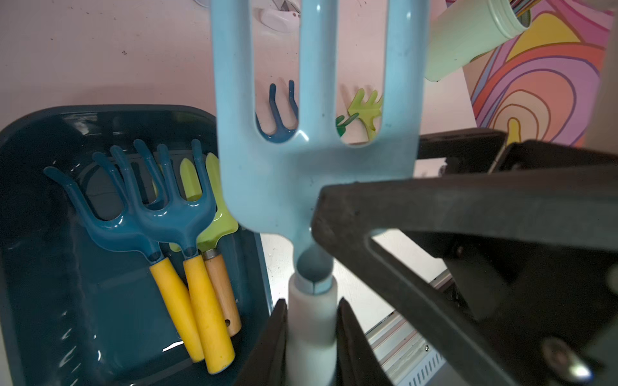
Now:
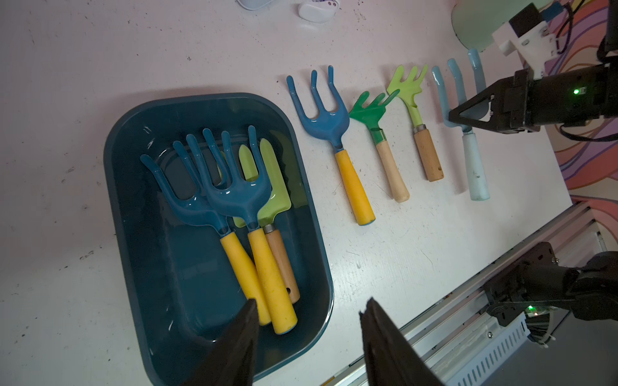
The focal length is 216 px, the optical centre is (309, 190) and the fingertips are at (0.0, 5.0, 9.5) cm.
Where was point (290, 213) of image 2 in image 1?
[237, 235]
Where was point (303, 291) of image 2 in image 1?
[246, 318]
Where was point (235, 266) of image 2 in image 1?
[166, 298]
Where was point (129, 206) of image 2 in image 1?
[24, 228]
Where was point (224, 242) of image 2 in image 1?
[155, 270]
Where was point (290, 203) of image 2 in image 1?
[237, 224]
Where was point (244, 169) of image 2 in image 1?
[184, 186]
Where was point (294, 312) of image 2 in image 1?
[231, 347]
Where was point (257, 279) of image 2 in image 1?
[191, 312]
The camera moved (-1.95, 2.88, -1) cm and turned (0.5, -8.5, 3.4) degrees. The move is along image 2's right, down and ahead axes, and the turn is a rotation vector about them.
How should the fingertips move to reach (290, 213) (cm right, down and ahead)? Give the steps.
Same point in image 1: (237, 235)
Lens distortion: small
With the camera's turn undone = (237, 235) rotated by (-0.5, 8.5, -3.4) degrees = (274, 238)
Disparity in y = 238 - 213 = 25 px
Pixels from centre = 238 - 190 = 48 px
Depth = (focal length × move down - pixels from centre × move ahead) / disparity = (216 × 2.88 - 48 × (-1)) / 25 = (622.08 - (-48)) / 25 = 670.08 / 25 = 26.8 cm
Right of the camera ≈ -2.3 cm
Down from the camera ≈ 2.7 cm
Offset = (right, down, depth) - fingertips = (-2.3, 2.7, 26.8) - (0.0, 5.0, 9.5) = (-2.3, -2.3, 17.3) cm
If I closed now, would that point be between the fingertips? no
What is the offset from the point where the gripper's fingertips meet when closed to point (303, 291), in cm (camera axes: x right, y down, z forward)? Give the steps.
Same point in image 1: (246, 318)
Lens distortion: small
With the camera's turn undone = (246, 318) rotated by (-0.5, 8.5, -3.4) degrees = (287, 319)
Disparity in y = 319 - 291 = 28 px
Pixels from centre = 319 - 190 = 129 px
Depth = (focal length × move down - pixels from centre × move ahead) / disparity = (216 × 2.88 - 129 × (-1)) / 28 = (622.08 - (-129)) / 28 = 751.08 / 28 = 26.8 cm
Right of the camera ≈ -0.7 cm
Down from the camera ≈ 11.8 cm
Offset = (right, down, depth) - fingertips = (-0.7, 11.8, 26.8) - (0.0, 5.0, 9.5) = (-0.7, 6.8, 17.3) cm
If I closed now, would that point be between the fingertips? no
